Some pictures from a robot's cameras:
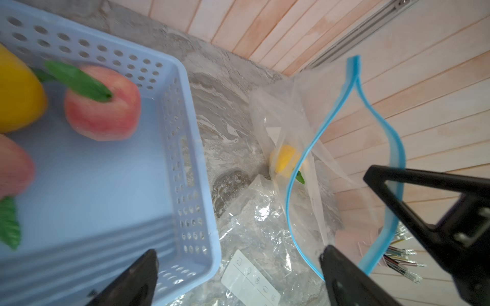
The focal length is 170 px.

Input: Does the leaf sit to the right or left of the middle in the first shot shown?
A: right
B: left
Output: B
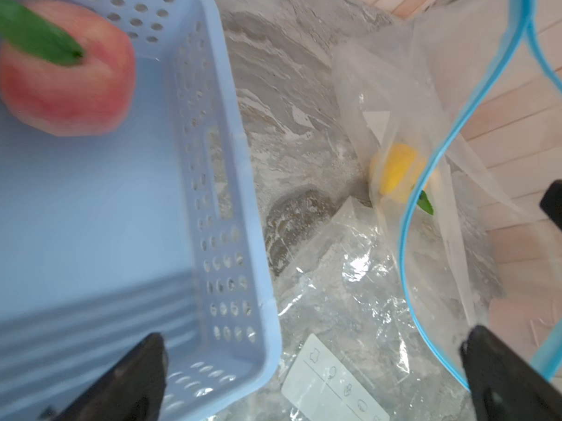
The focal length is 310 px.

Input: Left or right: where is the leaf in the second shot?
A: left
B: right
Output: A
